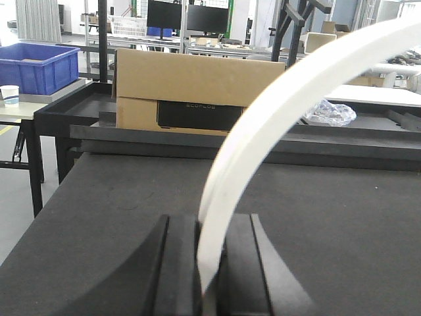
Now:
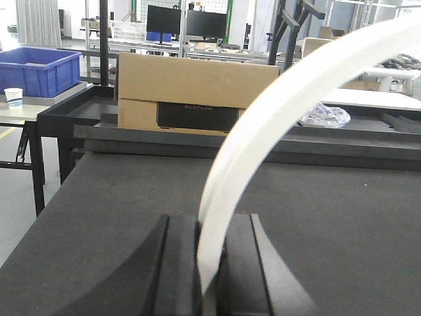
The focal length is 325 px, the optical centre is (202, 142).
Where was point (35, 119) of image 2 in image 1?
[31, 117]
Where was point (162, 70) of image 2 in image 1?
[163, 67]
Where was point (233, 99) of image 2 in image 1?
[236, 97]
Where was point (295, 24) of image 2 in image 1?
[299, 19]
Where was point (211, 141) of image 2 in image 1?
[213, 142]
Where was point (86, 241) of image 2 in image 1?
[82, 251]
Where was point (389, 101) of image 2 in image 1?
[394, 97]
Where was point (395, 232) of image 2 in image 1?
[408, 238]
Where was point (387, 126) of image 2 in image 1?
[394, 123]
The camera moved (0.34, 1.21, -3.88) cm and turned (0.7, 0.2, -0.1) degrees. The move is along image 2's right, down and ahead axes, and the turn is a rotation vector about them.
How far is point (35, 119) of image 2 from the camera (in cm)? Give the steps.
In image 1: (31, 117)
Lens distortion: small
Corrected for the turn = (31, 117) rotated by (-0.7, -0.2, 0.1) degrees = (30, 121)
Disparity in x = 30 − 35 = -5 px, too small to triangulate
Estimated depth ≈ 127.4 cm
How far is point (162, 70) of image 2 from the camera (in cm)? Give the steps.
In image 1: (163, 67)
Lens distortion: small
Corrected for the turn = (163, 67) rotated by (-0.7, -0.2, 0.1) degrees = (162, 71)
Disparity in y = 71 − 70 = 1 px, too small to triangulate
Estimated depth ≈ 89.2 cm
